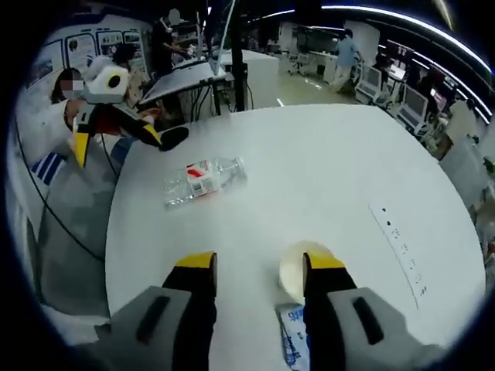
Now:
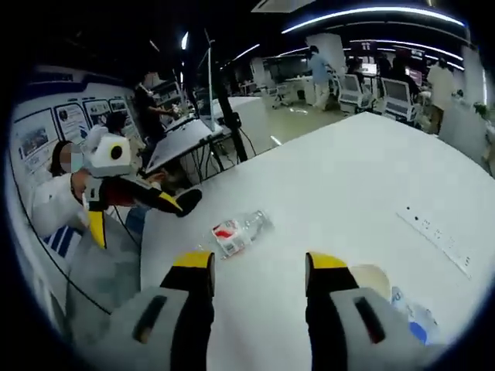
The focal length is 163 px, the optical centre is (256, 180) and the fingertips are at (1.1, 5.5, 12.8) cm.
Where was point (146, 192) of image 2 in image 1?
[133, 123]
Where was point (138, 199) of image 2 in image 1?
[124, 128]
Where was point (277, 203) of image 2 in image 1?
[257, 158]
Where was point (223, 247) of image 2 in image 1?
[191, 186]
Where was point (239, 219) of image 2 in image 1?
[213, 161]
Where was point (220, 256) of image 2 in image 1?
[186, 195]
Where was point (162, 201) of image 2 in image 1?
[145, 132]
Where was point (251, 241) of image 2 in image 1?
[220, 187]
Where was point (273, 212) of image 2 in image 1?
[250, 165]
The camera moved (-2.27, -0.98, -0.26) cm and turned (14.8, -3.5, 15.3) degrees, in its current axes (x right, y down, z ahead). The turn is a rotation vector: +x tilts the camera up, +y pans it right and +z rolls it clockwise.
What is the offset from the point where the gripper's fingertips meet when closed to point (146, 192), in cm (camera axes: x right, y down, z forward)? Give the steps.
Same point in image 1: (133, 123)
Lens distortion: too large to triangulate
Depth by eye: about 22.3 cm
Right of the camera: about -18.0 cm
Down from the camera: about 2.1 cm
Offset = (right, down, depth) - fingertips = (-18.0, 2.1, 22.3) - (1.1, 5.5, 12.8) = (-19.1, -3.4, 9.5) cm
Between the fingers? no
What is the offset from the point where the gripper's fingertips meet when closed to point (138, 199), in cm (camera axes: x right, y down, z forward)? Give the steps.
Same point in image 1: (124, 128)
Lens distortion: too large to triangulate
Depth by eye: about 22.1 cm
Right of the camera: about -19.8 cm
Down from the camera: about 3.2 cm
Offset = (right, down, depth) - fingertips = (-19.8, 3.2, 22.1) - (1.1, 5.5, 12.8) = (-20.9, -2.3, 9.3) cm
Between the fingers? no
